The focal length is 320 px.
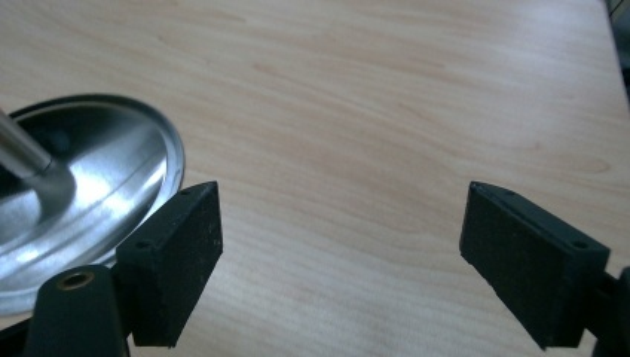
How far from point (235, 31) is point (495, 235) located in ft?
0.844

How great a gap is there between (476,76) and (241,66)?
18.0cm

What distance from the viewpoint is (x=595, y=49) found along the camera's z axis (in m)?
0.272

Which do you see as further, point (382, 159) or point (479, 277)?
point (382, 159)

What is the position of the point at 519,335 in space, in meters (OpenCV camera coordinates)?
(0.094, 0.071, 0.146)

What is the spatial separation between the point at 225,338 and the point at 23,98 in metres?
0.217

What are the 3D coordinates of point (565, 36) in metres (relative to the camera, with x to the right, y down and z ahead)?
(0.223, -0.126, 0.283)

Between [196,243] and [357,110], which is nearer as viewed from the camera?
[196,243]

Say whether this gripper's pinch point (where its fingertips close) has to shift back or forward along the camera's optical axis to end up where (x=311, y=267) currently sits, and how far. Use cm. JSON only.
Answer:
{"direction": "forward", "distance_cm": 4.9}

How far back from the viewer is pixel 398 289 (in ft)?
0.512

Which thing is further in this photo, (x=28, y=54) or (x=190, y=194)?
(x=28, y=54)

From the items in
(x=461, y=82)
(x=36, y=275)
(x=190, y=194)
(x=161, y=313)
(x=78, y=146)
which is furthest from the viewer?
(x=461, y=82)

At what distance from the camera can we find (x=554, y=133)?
8.54 inches

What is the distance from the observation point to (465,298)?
15.5 centimetres

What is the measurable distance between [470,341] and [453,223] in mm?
59

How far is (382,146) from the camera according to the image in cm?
20.5

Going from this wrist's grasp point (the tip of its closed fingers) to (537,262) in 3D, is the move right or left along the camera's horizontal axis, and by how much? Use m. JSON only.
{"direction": "right", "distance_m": 0.040}

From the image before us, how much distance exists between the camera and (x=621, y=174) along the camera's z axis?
19.9 cm

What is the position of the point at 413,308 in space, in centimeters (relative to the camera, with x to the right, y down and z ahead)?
(4.7, 6.1, 15.1)

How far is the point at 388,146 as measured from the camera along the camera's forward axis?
205 millimetres

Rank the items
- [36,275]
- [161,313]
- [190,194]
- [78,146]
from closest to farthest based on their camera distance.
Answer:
[161,313], [190,194], [36,275], [78,146]

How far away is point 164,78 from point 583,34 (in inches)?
14.04

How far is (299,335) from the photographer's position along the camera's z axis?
144 millimetres

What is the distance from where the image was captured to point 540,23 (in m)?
0.294

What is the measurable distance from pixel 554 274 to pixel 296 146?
155mm

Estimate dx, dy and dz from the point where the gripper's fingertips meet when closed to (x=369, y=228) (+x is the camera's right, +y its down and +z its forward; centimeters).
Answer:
(2.1, 1.8, 6.1)

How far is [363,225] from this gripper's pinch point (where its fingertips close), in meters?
0.067
